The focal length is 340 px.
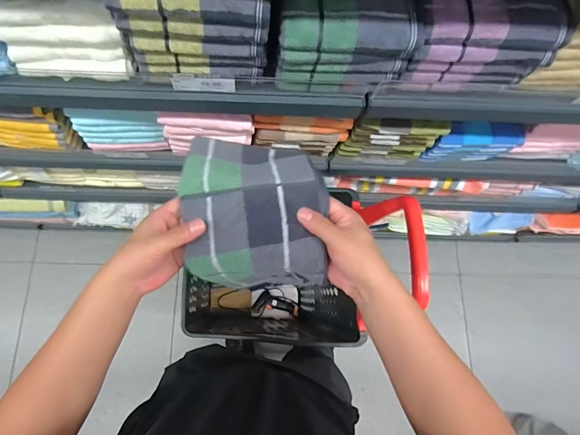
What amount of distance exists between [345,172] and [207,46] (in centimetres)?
58.5

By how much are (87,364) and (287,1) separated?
514 mm

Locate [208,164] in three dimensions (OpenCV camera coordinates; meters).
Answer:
(-0.106, -0.068, 0.425)

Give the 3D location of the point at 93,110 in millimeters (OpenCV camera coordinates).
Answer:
(-389, -213, 632)

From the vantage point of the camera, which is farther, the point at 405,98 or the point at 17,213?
the point at 17,213

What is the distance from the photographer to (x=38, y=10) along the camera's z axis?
438mm

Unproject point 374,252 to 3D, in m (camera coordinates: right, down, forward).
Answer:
(0.091, 0.038, 0.381)

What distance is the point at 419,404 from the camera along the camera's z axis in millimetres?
382

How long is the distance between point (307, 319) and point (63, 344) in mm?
1084

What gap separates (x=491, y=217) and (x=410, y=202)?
972mm

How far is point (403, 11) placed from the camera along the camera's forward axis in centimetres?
46.8

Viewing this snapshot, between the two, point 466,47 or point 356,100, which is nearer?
point 466,47

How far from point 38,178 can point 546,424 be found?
2073 mm

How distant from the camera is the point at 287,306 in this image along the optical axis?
1333 millimetres

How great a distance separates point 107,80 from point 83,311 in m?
0.382

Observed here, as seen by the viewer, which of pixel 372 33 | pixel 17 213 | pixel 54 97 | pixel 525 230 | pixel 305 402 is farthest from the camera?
pixel 525 230

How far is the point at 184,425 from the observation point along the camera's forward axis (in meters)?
0.334

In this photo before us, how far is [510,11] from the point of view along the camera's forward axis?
48.0 centimetres

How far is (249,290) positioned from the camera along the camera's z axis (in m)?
1.410

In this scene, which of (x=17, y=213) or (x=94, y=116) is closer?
(x=94, y=116)

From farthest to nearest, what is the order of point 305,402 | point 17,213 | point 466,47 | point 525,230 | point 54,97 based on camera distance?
1. point 525,230
2. point 17,213
3. point 54,97
4. point 466,47
5. point 305,402

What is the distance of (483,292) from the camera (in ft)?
5.398

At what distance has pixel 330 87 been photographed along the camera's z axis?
0.565 meters
